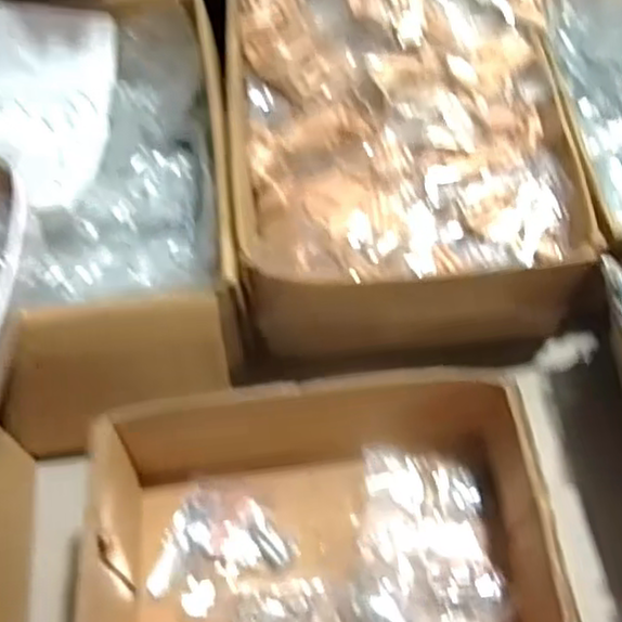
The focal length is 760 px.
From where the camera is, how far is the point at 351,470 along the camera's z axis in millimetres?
530

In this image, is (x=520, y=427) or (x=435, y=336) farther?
(x=435, y=336)

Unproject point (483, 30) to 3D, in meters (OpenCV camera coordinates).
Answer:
(0.145, -0.235, 0.621)

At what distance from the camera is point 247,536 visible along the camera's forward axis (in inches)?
19.82

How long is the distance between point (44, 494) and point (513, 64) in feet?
1.592

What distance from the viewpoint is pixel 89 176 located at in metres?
0.632

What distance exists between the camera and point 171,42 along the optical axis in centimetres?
70.3

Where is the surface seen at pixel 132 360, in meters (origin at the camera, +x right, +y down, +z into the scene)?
(-0.119, 0.033, 0.537)

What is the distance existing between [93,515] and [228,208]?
22.0 centimetres

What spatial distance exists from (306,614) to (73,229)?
33.1cm

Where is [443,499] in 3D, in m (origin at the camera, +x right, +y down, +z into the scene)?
(0.086, 0.121, 0.491)

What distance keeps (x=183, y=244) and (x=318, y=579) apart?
11.30 inches

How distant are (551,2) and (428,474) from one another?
0.418 meters

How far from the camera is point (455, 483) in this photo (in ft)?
1.630

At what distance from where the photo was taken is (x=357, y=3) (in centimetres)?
63.3

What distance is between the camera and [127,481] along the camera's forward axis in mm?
490

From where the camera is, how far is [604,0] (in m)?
0.644

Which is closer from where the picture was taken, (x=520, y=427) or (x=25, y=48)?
(x=520, y=427)

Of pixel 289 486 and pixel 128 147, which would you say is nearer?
pixel 289 486

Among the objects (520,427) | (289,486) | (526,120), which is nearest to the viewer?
(520,427)

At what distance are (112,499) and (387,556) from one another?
0.168m

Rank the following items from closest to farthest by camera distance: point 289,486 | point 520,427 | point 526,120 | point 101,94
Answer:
point 520,427 < point 289,486 < point 526,120 < point 101,94

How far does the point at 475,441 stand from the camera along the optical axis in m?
0.517
